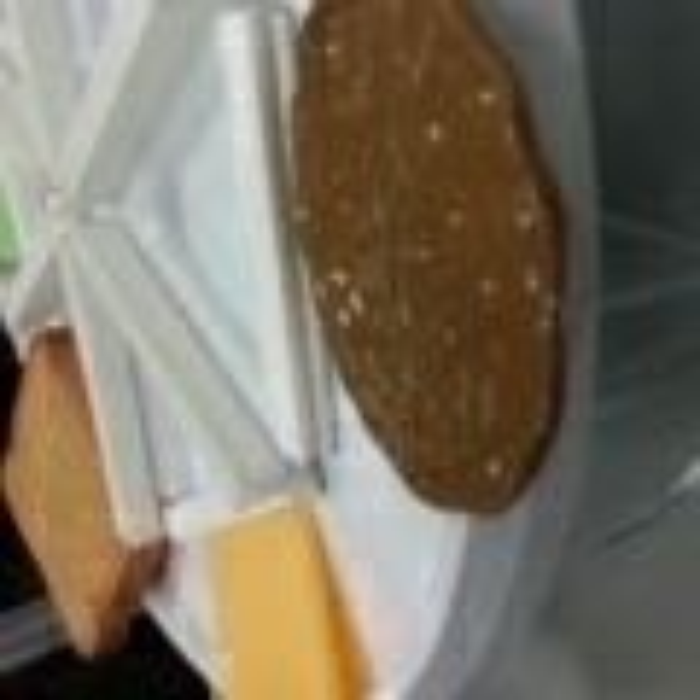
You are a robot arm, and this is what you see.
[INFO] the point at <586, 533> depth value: 9 inches
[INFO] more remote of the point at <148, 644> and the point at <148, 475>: the point at <148, 644>
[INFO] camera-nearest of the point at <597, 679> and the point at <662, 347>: the point at <662, 347>
